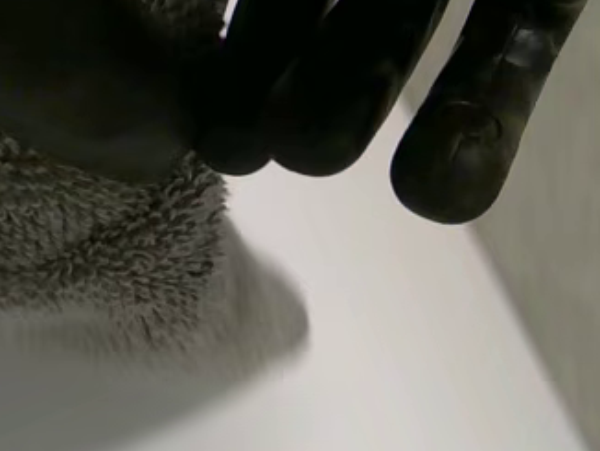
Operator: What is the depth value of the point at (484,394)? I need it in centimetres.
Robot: 51.4 centimeters
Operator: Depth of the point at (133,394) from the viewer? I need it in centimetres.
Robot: 26.9 centimeters
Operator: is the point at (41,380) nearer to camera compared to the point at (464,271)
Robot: yes
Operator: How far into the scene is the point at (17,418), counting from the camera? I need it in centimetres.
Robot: 22.6 centimeters
